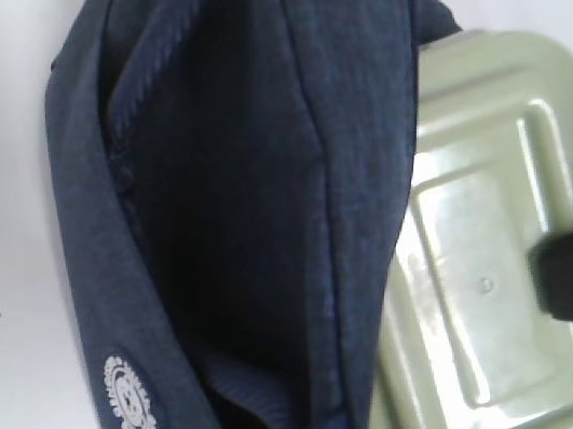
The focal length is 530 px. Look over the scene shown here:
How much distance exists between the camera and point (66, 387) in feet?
0.83

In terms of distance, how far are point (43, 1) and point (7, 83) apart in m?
0.04

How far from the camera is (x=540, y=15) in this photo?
36.2 cm

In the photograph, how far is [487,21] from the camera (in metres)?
0.35

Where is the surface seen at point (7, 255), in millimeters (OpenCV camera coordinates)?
(-129, 19, 251)

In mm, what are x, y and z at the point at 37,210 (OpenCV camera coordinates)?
(-117, -2, 255)

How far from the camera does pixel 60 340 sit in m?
0.25

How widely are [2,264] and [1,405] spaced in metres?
0.06

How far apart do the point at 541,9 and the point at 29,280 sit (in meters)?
0.36

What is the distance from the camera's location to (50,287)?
0.25 meters

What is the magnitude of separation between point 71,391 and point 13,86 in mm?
147

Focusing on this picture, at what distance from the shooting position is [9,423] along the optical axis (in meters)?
0.25

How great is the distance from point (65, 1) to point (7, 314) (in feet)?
0.50

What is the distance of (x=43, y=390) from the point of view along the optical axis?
0.820 feet

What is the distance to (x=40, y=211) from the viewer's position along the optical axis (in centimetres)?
25.5

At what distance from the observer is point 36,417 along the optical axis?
249 mm

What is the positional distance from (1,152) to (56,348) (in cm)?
9.6

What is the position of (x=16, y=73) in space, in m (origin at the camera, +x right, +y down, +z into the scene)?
(-0.129, -0.067, 0.259)
